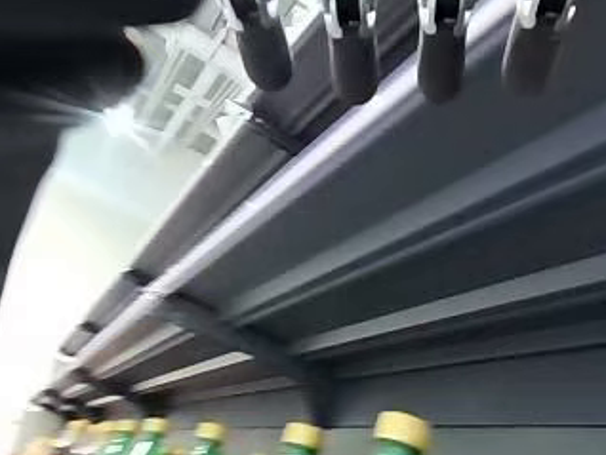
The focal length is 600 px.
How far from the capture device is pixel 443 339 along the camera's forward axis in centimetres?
63.0

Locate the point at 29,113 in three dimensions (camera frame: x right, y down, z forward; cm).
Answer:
(-5.0, -2.2, 12.1)

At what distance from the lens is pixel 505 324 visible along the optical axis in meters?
0.552

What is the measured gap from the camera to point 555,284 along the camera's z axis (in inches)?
17.94

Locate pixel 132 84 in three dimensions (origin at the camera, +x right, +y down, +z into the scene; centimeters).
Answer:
(-3.4, -2.9, 12.7)

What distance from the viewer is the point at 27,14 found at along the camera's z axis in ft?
0.298

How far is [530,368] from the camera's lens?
1.718 ft

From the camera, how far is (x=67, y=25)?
95mm

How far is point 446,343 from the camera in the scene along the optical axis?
0.633m

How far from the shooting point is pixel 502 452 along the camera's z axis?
1.618ft

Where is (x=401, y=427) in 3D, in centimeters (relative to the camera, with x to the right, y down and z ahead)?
(6.4, 12.9, 39.2)

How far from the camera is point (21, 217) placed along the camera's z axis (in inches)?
6.48
